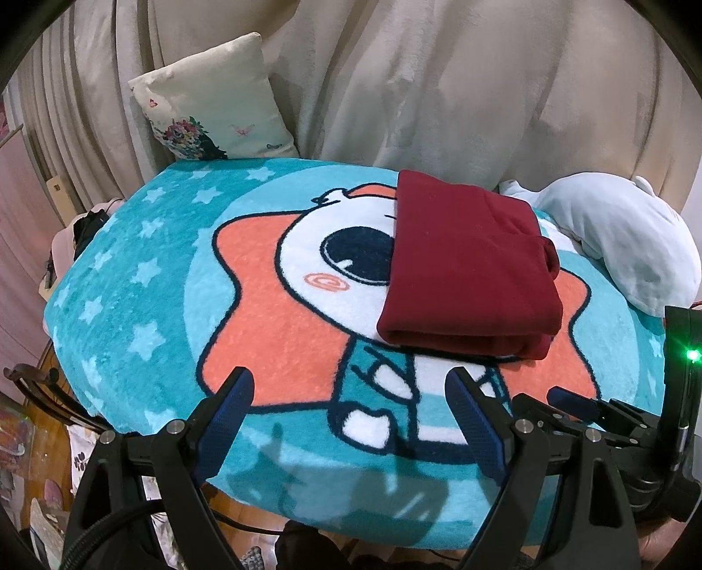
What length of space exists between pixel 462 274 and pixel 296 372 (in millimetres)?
166

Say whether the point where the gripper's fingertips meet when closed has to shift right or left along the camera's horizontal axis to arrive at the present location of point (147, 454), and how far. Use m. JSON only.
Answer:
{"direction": "left", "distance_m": 0.064}

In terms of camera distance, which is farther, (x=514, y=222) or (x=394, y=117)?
(x=394, y=117)

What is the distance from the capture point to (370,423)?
0.20 meters

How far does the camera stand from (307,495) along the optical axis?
166 mm

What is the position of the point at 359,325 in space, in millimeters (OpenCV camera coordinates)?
(9, 30, 260)

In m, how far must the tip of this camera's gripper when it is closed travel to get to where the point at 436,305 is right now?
0.11

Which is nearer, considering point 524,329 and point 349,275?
point 524,329

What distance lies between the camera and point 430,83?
12.94 inches

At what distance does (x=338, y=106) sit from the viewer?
1.343 ft

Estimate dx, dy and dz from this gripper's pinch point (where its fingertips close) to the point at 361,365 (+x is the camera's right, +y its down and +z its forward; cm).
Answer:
(1.0, 2.8, 10.6)

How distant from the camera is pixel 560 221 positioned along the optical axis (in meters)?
0.37

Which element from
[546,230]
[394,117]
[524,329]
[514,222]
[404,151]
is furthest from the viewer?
[404,151]

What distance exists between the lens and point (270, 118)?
0.39 metres

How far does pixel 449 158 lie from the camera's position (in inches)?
17.24

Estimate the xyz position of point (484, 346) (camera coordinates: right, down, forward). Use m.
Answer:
(0.124, 0.048, 0.223)

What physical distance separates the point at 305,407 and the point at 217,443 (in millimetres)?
141

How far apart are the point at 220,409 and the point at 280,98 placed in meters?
0.55

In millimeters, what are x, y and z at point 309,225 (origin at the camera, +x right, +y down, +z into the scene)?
(-54, -92, 348)

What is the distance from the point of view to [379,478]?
176 mm

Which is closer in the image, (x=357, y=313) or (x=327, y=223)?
(x=357, y=313)

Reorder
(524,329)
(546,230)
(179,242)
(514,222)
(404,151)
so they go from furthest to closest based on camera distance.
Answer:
(404,151), (546,230), (179,242), (514,222), (524,329)

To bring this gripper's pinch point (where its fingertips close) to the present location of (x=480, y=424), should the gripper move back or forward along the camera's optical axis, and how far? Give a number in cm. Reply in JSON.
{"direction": "back", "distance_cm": 5.2}

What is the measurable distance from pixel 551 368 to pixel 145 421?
0.43 meters

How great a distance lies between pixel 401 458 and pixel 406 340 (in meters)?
0.10

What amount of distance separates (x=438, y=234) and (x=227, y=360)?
0.772ft

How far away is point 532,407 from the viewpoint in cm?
14.7
